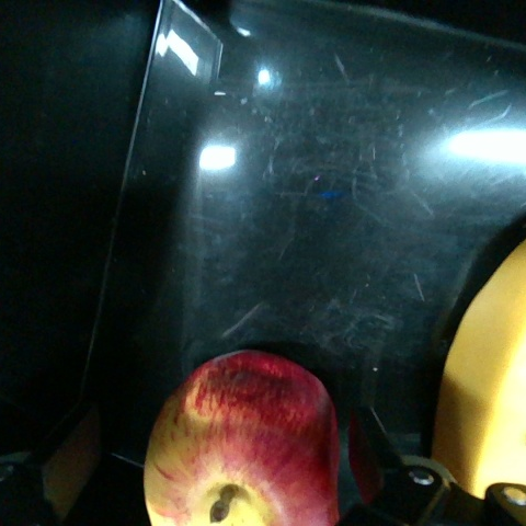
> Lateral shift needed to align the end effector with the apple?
Should be 8 millimeters to the right.
